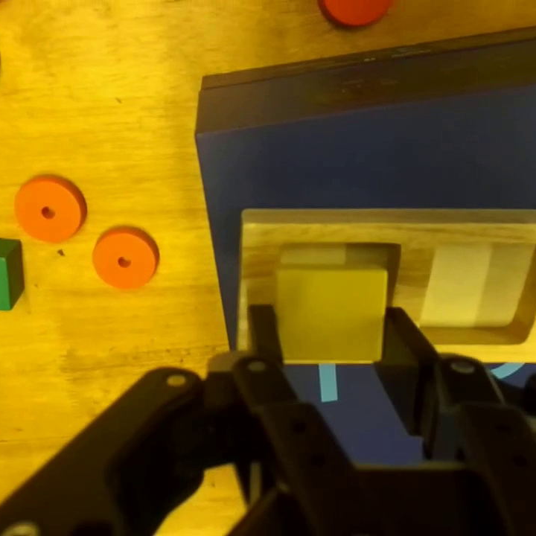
Operator: How much distance separates the camera from the yellow block at (333, 316)? Report lengths in millimeters. Roughly is fine.
Robot: 158
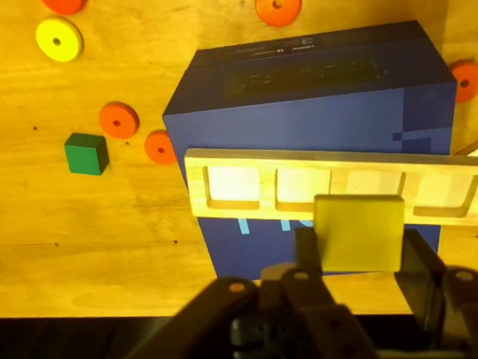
Operator: How much distance separates the camera from the blue box at (307, 123)? Report lengths in millimeters. Roughly is fine.
Robot: 290
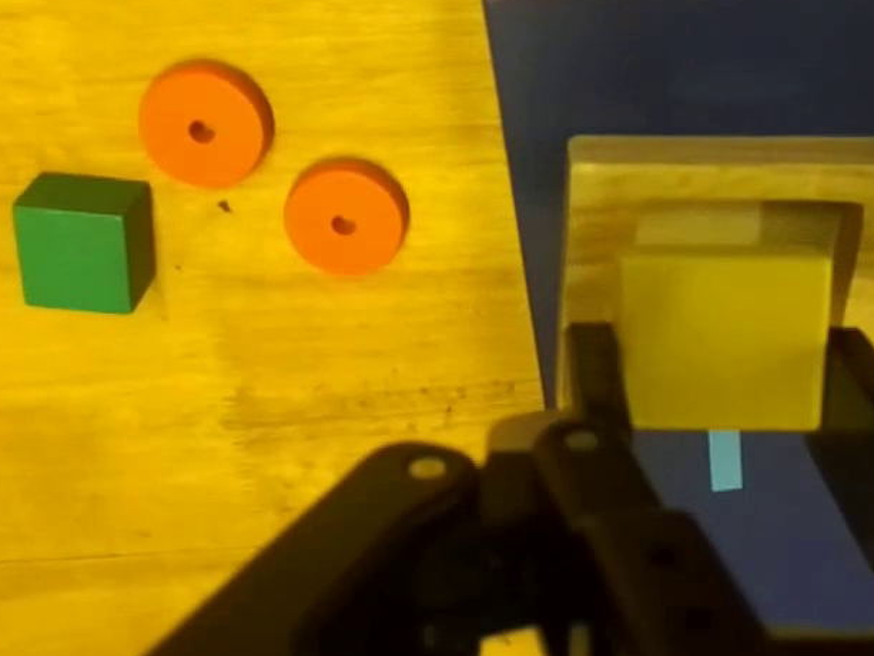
Operator: How much distance separates the camera from the wooden tray at (754, 157)? Report lengths in millimeters. Roughly is fine.
Robot: 177
